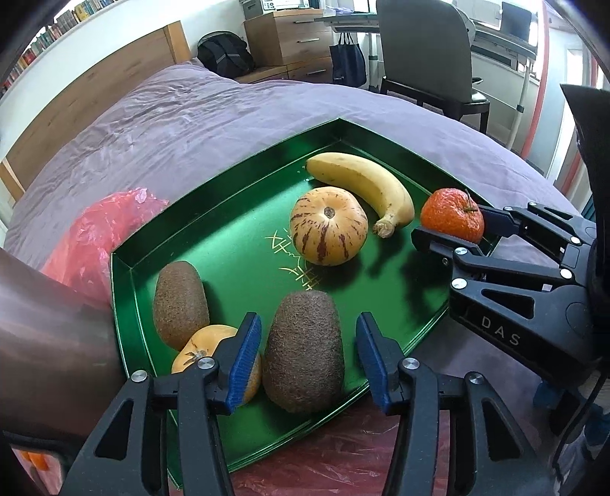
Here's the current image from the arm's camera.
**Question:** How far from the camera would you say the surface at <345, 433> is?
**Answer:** 9.6 centimeters

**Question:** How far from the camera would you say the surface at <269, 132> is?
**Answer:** 30.0 centimeters

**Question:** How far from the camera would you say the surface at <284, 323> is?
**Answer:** 12.0 centimeters

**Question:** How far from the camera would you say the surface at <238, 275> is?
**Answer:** 17.7 centimeters

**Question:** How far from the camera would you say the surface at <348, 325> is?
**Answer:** 14.2 centimeters

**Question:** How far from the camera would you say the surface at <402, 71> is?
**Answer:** 70.9 centimeters

